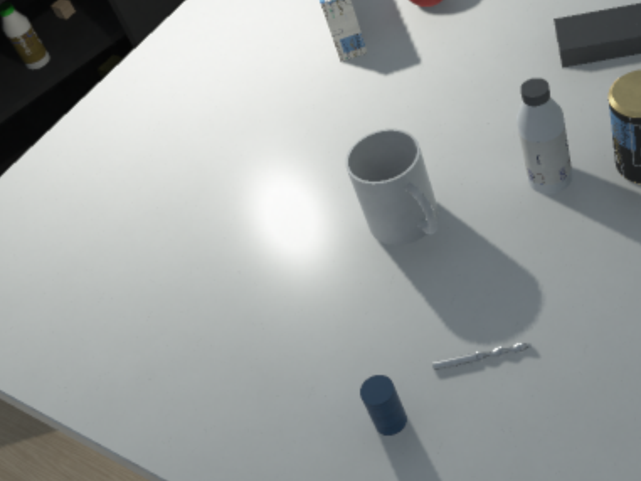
Query: In terms of distance from the camera, does the bottle seen at column 544, row 138 exceed the box seen at column 611, row 34? True or false?
Result: False
Query: In terms of distance from the camera, does the cylinder seen at column 384, row 404 exceed the spot at pixel column 584, row 31? True or false?
Result: False
Query: In terms of distance from the camera, does the spot at pixel column 609, row 34 exceed the spot at pixel column 631, row 88? True or false?
Result: True
Query: In terms of distance from the camera, does the spot at pixel column 525, row 120 exceed the spot at pixel column 296, row 138? True or false?
Result: False
Query: Roughly how far is the cylinder seen at column 384, row 404 from the bottle seen at column 544, row 138 in the actual scene?
Result: ~334 millimetres
Query: Work out how far the spot at pixel column 396, row 158 is from the camera's viewpoint.
Result: ~1174 millimetres
Query: Tell me the distance from the viewpoint to the spot at pixel column 480, row 355.
Result: ~1033 millimetres
Query: Based on this photo, what's the distance between the box seen at column 611, row 34 and the spot at pixel column 584, row 31?
Result: ~35 millimetres
